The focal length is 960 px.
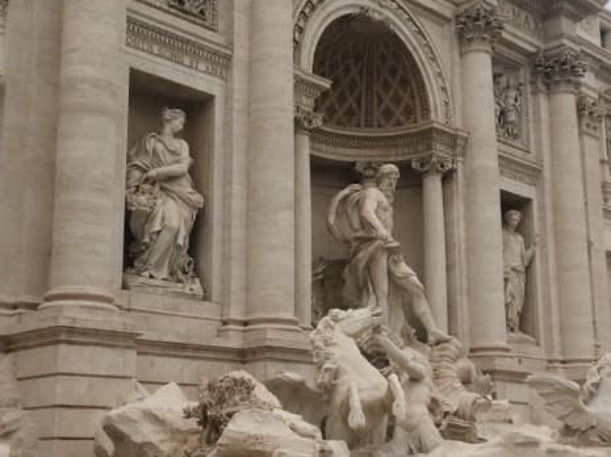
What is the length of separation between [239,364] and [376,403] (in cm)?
281

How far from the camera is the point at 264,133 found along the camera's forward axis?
13757mm

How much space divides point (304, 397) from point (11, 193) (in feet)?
14.0

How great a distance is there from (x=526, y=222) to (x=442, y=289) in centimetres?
361

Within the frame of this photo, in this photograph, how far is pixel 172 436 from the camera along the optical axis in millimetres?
9574

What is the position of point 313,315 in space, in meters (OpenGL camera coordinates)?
(0.14, -1.47, -16.17)

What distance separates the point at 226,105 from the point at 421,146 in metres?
4.73

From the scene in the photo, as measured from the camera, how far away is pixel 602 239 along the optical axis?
20841mm

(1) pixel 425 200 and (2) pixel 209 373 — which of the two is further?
(1) pixel 425 200

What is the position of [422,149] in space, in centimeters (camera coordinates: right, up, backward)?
(211, 143, -1736)

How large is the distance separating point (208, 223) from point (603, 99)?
43.5ft

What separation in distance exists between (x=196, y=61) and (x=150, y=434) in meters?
6.09

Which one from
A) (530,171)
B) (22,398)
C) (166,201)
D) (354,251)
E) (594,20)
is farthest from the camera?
(594,20)

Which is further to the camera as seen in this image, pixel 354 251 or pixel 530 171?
pixel 530 171

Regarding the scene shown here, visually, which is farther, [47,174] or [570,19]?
[570,19]

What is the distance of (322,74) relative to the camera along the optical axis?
17590mm

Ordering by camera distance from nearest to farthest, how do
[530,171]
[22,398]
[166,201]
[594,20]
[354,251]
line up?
[22,398] → [166,201] → [354,251] → [530,171] → [594,20]

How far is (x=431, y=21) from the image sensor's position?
58.7ft

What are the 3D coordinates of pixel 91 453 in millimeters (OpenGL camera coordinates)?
(-2328, -2456, -10575)

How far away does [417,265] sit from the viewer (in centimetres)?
1777

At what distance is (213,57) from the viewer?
14.0m

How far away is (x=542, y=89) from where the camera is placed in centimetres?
2025

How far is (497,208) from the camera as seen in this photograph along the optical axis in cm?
1749
